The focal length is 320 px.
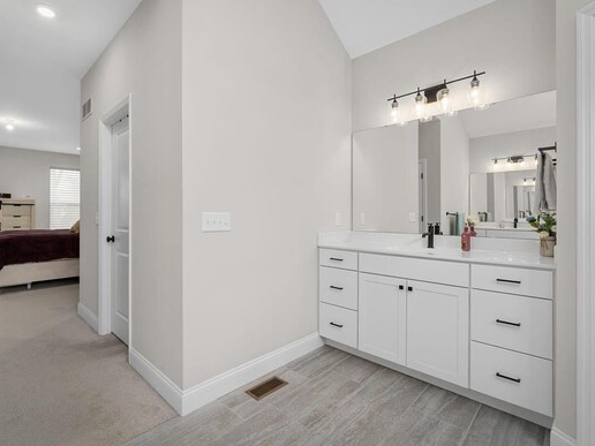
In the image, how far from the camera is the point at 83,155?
10.9 ft

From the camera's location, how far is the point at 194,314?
1.91m

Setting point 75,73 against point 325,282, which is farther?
point 75,73

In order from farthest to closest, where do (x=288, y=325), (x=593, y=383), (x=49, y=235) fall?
(x=49, y=235) → (x=288, y=325) → (x=593, y=383)

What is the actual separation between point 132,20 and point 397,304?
298 centimetres

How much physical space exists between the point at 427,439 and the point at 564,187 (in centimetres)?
143

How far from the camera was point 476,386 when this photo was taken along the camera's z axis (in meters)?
2.03

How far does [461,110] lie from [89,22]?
3.10 m

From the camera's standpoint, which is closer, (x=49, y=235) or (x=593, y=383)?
(x=593, y=383)

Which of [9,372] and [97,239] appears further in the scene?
[97,239]

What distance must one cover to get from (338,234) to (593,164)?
182 centimetres

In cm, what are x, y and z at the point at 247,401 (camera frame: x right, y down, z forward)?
(-32, 110, 200)

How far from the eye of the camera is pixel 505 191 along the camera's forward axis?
2.49 metres

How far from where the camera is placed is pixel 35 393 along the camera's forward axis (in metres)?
1.99

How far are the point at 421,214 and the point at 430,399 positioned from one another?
137 centimetres

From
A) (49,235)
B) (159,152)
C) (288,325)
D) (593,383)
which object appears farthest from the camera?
(49,235)

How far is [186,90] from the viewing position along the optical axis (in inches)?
72.9

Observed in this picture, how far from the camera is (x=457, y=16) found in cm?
260

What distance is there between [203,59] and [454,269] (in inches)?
79.9

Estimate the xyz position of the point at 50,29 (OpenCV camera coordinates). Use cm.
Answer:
(-214, -167, 260)

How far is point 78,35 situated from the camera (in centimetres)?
269

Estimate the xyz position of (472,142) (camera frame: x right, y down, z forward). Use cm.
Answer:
(135, -63, 264)

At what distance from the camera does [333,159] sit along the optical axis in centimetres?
300
